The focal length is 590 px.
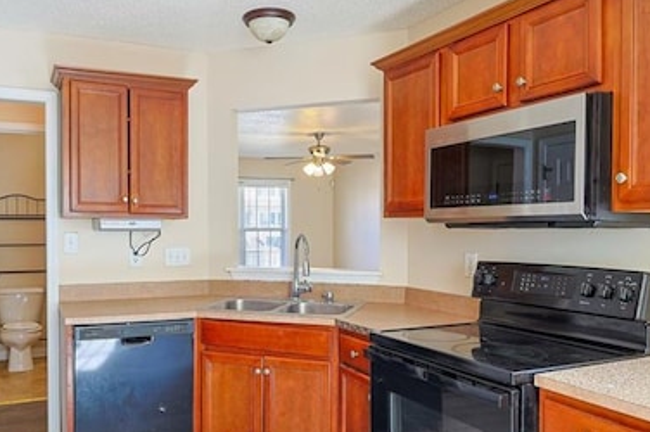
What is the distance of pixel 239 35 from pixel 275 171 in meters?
3.31

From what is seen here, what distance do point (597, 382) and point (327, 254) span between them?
424cm

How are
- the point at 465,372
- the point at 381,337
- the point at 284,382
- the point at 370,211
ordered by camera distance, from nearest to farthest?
the point at 465,372 < the point at 381,337 < the point at 284,382 < the point at 370,211

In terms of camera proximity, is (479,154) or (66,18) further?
(66,18)

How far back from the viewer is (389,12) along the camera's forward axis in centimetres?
314

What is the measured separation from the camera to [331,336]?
2826mm

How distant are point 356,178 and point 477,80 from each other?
320cm

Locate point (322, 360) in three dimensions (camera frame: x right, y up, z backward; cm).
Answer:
(-2, -70, -283)

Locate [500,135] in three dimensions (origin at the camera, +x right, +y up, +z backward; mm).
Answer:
(649, 298, -2336)

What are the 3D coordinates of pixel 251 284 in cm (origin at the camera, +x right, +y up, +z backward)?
(-46, -42, -359)

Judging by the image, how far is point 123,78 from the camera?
317 cm

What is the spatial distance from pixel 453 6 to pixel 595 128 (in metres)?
1.32

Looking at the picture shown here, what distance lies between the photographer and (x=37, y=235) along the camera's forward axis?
5.54 meters

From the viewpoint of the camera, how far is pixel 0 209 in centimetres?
539

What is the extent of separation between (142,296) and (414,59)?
2012mm

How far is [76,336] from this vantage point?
2.70 metres

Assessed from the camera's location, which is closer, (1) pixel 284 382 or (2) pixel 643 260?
(2) pixel 643 260

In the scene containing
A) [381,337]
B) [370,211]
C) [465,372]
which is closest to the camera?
[465,372]

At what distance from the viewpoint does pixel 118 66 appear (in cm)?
346

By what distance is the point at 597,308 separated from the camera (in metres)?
2.25

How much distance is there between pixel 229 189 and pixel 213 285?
62cm

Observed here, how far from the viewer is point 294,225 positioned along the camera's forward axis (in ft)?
21.6
